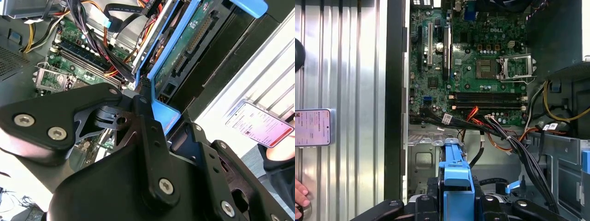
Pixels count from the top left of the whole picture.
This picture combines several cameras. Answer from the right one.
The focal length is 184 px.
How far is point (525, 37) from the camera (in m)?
0.39
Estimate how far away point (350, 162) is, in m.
0.39
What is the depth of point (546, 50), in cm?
32.4
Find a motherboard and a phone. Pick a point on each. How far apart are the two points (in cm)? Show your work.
Motherboard: pixel (479, 60), depth ≈ 38.1 cm
Phone: pixel (311, 127), depth ≈ 37.5 cm
Gap across the image ≈ 37.6 cm
Depth gap = 38.1 - 37.5 = 0.6 cm
Total distance = √(gap across the image² + depth gap²) = √(37.6² + 0.6²) = 37.6 cm
